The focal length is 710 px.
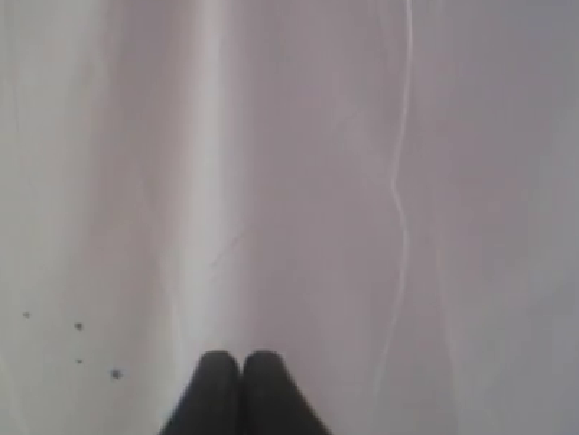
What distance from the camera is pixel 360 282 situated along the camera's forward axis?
0.619 m

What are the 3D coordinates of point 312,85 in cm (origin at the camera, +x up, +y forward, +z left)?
(10.8, 59.1, -1.9)

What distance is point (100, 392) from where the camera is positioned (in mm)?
742

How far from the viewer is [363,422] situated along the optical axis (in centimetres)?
65.3

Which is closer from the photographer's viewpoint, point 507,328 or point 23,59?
point 507,328

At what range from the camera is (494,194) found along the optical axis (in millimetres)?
570

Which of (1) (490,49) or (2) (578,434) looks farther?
(2) (578,434)

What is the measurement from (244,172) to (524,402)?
300 mm

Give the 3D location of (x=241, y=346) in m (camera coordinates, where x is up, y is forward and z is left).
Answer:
(-0.122, 0.672, 0.045)

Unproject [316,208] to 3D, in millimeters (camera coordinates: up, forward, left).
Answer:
(7, 615, -23)

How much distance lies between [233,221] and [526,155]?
0.249 meters

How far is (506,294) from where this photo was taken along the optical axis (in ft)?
1.925

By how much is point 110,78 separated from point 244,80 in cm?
13.4

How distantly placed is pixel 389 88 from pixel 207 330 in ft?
0.931

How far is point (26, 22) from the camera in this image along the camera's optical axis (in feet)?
2.146

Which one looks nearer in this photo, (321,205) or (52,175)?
(321,205)

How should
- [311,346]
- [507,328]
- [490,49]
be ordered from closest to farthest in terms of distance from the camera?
[490,49] < [507,328] < [311,346]

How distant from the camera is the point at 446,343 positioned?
610mm

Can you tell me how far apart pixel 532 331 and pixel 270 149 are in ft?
0.843

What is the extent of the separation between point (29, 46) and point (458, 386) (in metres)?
0.495

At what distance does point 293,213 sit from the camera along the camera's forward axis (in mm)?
622

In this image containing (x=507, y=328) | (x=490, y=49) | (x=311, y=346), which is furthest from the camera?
(x=311, y=346)

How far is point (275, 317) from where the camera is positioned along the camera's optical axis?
2.140 ft
